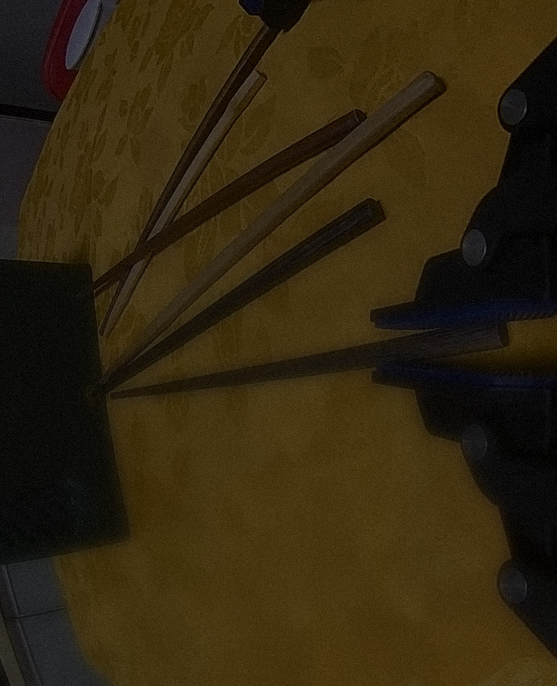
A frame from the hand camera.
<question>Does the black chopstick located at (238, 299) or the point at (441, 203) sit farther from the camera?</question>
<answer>black chopstick located at (238, 299)</answer>
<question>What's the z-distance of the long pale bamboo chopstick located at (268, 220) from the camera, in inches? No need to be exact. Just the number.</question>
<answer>7</answer>
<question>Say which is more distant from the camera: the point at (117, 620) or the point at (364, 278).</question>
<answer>point at (117, 620)</answer>
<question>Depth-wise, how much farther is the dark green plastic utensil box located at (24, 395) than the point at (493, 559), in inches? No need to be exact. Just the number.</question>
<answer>6</answer>
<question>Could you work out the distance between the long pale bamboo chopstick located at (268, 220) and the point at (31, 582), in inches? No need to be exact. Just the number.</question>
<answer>38</answer>
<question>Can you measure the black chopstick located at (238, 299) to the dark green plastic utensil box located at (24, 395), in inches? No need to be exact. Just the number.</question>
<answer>7</answer>
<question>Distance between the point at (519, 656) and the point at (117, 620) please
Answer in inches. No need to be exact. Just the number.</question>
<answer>14</answer>
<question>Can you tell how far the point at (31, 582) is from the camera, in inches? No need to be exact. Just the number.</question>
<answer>30</answer>
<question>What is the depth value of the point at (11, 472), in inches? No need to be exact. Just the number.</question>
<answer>10</answer>
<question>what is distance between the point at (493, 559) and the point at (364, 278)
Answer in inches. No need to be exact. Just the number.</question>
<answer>4</answer>
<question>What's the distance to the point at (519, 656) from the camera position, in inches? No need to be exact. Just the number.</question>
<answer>4</answer>
